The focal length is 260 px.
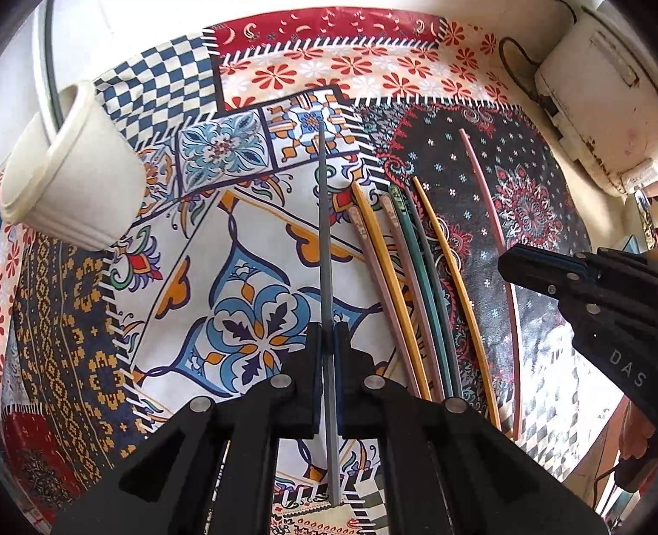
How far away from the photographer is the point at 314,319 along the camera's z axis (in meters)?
0.146

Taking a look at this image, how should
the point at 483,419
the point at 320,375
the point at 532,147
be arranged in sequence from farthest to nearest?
the point at 532,147 > the point at 320,375 > the point at 483,419

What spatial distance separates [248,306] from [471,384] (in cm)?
15.5

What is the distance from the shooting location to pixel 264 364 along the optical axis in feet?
0.454

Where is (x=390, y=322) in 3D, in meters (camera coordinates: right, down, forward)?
(0.036, 0.032, 0.148)

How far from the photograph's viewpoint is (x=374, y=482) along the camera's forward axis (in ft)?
0.420

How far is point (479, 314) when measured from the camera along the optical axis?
158 millimetres

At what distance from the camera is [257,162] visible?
0.162 metres

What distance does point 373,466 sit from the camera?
0.131 metres

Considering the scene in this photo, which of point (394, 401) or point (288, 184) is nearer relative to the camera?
point (394, 401)

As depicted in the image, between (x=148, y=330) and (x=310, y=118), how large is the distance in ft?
0.607

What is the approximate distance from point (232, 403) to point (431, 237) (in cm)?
15.0

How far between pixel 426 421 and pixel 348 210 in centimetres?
12.5

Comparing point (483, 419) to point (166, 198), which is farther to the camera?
point (166, 198)

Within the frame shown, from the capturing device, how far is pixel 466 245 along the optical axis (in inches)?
6.57

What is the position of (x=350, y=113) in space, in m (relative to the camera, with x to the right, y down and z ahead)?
(0.017, -0.120, 0.180)

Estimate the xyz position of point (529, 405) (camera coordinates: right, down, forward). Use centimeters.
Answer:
(16.8, 11.6, 14.7)

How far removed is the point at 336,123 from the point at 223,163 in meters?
0.088

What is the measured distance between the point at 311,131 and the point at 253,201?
6.8 centimetres

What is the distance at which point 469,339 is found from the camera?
154mm

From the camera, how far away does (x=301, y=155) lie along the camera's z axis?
0.550 ft

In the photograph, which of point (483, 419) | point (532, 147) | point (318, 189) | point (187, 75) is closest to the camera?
point (483, 419)

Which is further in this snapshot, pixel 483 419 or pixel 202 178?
pixel 202 178
